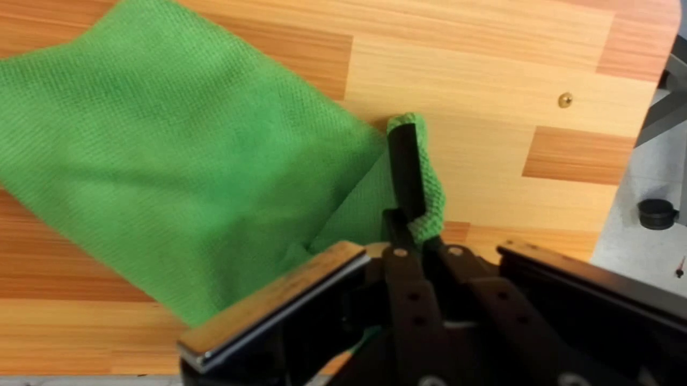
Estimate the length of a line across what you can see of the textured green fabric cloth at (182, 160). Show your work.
Actual span ≈ 13.1 cm
Opposite edges: (110, 267), (258, 51)
Apparent span = √((258 − 110)² + (267 − 51)²) = 262 px
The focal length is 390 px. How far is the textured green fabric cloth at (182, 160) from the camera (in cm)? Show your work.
Distance = focal length × actual span ÷ apparent span = 390 × 13.1 ÷ 262 = 19.5 cm
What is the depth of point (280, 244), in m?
0.209
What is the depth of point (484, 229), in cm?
23.7
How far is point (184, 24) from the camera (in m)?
0.172
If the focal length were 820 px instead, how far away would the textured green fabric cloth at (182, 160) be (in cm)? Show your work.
Distance = focal length × actual span ÷ apparent span = 820 × 13.1 ÷ 262 = 41.0 cm
